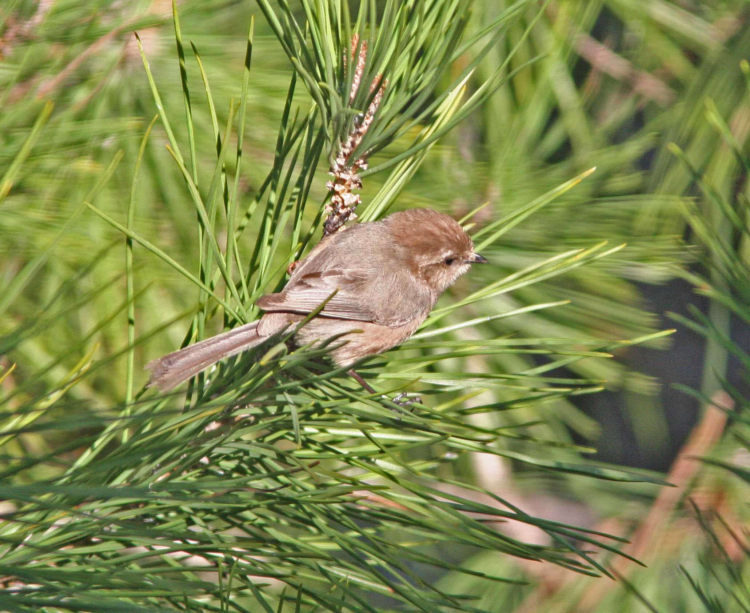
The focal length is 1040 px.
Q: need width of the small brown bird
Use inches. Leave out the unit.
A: 1.4
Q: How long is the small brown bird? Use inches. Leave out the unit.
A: 3.9
